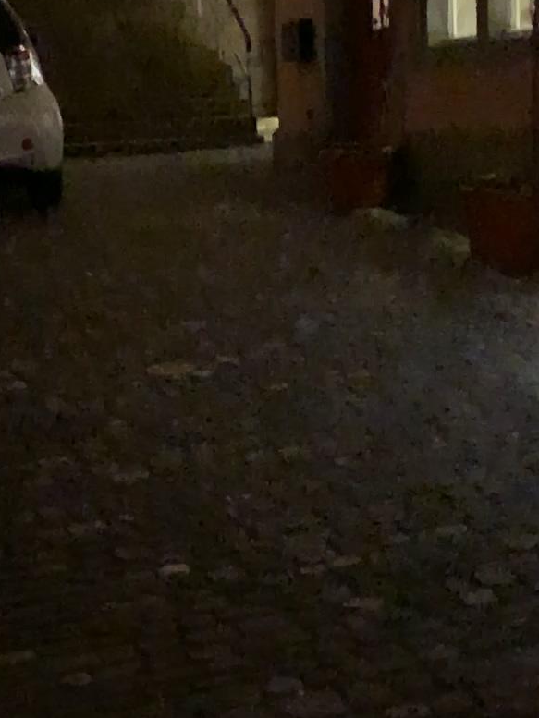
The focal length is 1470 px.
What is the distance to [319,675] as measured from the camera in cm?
302

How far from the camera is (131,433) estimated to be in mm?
4636

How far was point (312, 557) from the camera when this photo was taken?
3.63m

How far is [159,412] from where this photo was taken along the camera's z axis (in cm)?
482

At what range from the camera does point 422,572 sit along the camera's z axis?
3504mm

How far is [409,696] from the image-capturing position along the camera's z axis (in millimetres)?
2904

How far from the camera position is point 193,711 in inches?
114
